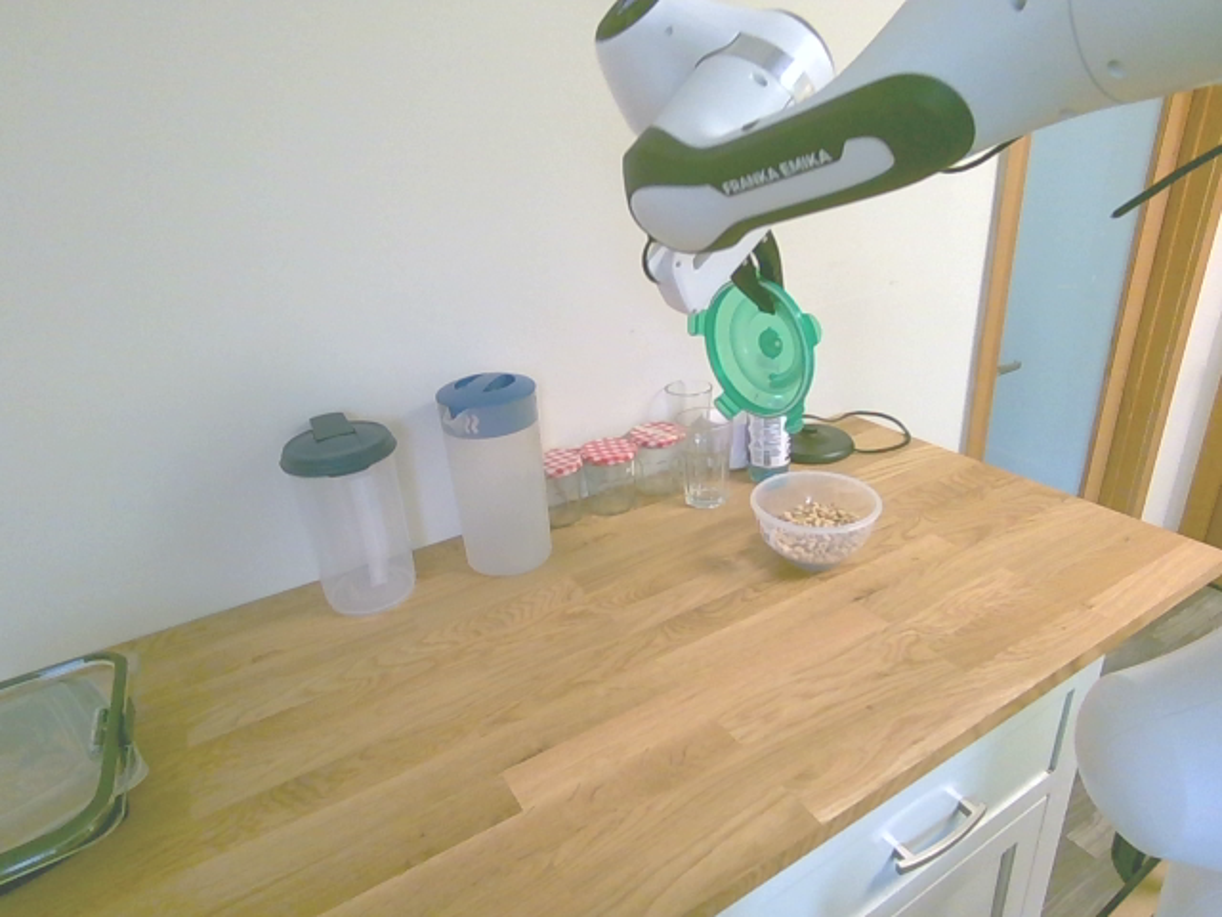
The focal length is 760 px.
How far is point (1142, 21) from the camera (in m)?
0.337
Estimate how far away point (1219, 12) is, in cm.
31.9
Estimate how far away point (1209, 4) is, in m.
0.319
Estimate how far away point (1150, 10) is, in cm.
33.3
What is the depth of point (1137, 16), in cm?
33.7
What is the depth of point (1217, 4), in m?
0.318
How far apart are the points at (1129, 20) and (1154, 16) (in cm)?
0.9
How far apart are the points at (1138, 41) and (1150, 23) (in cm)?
0.8
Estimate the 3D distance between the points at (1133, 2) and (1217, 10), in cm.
3.2
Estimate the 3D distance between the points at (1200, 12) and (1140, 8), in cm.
2.2
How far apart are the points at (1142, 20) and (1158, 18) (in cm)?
0.6
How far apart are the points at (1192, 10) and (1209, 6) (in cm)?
0.6
